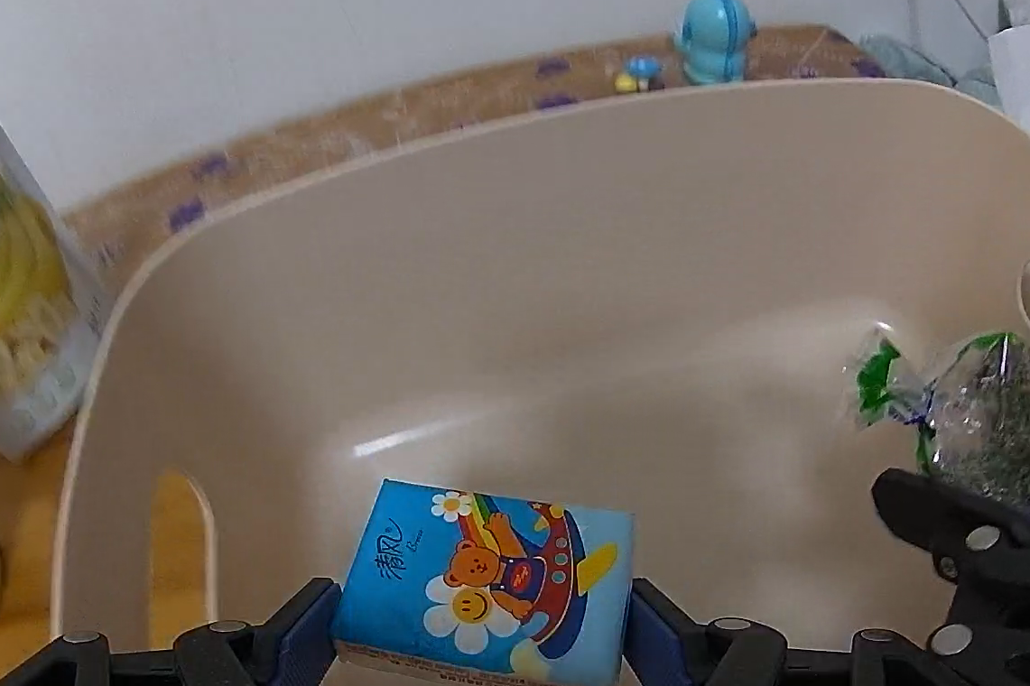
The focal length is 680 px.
Prompt: What's the overall length of the blue tissue pack @ column 465, row 588?
a. 6 cm
b. 9 cm
Response: a

